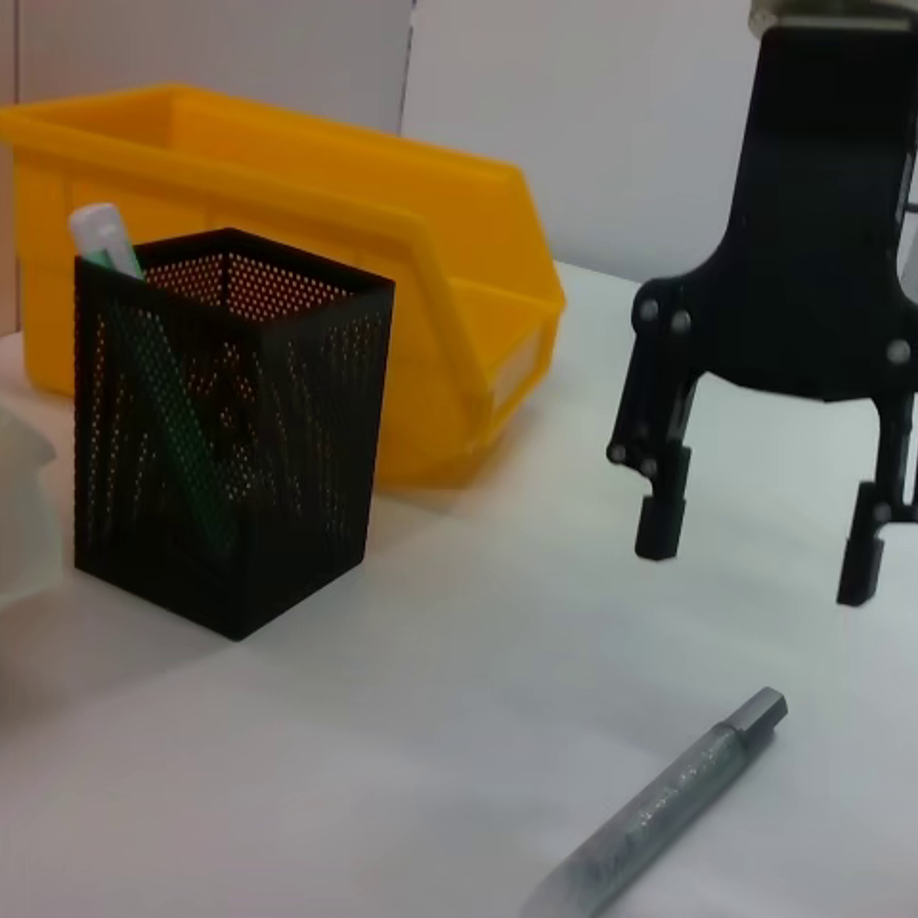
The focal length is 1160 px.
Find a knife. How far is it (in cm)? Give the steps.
Position in the image: (662, 813)
Edges: (639, 792), (680, 836)
Span in pixels = √((680 - 639)² + (836 - 792)²) = 60 px
Physical span ≈ 1.7 cm
Depth = focal length · physical span / span in pixels = 1160 · 1.7 / 60 = 32.9 cm
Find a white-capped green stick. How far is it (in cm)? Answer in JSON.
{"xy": [108, 238], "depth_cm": 35.9}
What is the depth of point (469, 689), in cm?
38.5
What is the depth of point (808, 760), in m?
0.384
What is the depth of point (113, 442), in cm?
37.6
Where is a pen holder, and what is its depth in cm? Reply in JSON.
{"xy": [234, 431], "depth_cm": 35.6}
